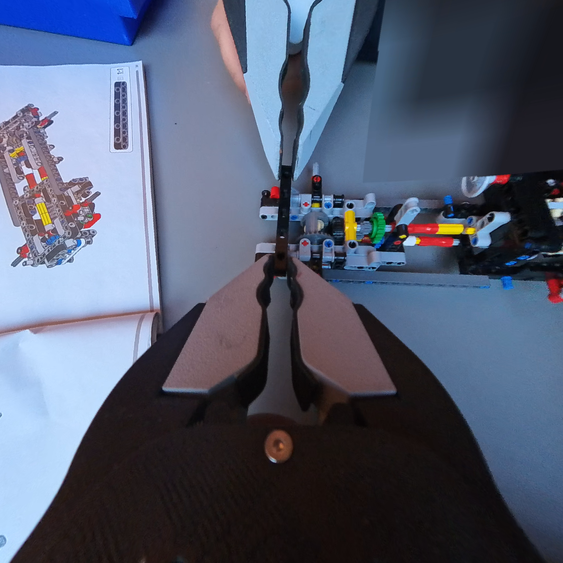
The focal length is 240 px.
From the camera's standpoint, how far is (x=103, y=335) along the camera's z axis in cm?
13.7

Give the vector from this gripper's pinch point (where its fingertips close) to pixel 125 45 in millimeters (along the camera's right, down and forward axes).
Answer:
(-162, -230, 93)

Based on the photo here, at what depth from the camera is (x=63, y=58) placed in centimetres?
23.1

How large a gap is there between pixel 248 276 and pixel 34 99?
0.892ft

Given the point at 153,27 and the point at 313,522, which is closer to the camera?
the point at 313,522

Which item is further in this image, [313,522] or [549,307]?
[549,307]

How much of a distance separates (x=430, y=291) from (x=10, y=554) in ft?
0.920

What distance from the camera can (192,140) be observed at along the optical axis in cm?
21.3

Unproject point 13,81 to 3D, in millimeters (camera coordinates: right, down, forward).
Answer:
(-239, -179, 211)

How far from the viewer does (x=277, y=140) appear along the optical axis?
0.159 m

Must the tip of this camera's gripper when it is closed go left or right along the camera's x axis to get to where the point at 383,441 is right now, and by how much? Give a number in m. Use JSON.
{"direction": "right", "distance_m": 0.022}

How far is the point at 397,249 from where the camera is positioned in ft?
0.571

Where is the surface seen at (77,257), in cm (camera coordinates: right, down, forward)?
(-14.2, -1.7, 16.4)

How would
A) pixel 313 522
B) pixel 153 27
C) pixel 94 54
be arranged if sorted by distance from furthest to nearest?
pixel 153 27 → pixel 94 54 → pixel 313 522

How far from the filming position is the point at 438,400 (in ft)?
0.204

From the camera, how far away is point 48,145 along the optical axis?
19.2 centimetres

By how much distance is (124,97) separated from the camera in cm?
21.8

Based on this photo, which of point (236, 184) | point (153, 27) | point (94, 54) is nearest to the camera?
point (236, 184)

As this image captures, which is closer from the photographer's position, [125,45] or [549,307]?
[549,307]

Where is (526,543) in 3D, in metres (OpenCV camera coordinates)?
(0.043, 0.046, 0.041)

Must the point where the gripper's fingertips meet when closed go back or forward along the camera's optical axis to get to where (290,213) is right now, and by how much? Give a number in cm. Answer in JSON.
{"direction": "forward", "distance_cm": 2.4}

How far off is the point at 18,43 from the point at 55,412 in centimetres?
34.8

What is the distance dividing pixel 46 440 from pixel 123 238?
0.124 m

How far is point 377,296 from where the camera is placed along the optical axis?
181 mm

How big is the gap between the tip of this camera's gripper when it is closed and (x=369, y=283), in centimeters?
7.0

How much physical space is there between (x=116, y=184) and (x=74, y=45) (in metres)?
0.187

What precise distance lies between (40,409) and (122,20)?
1.097ft
